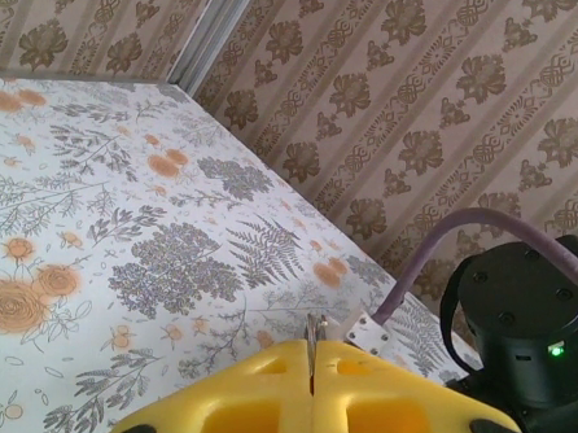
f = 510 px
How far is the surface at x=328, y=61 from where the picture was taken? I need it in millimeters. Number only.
779
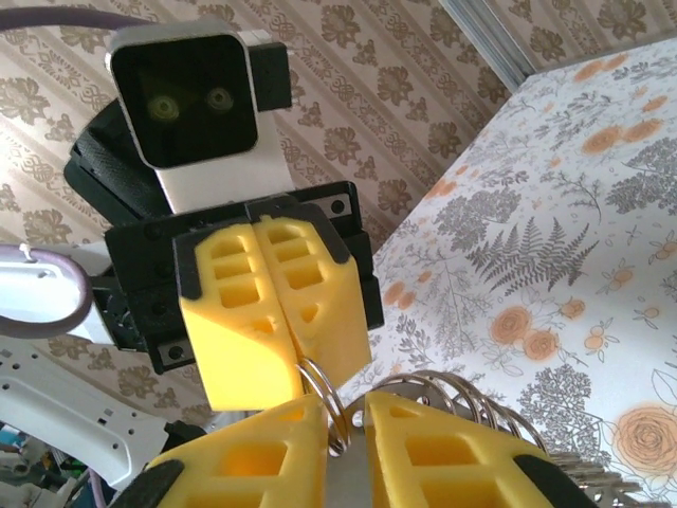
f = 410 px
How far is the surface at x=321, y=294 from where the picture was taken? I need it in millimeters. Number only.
111
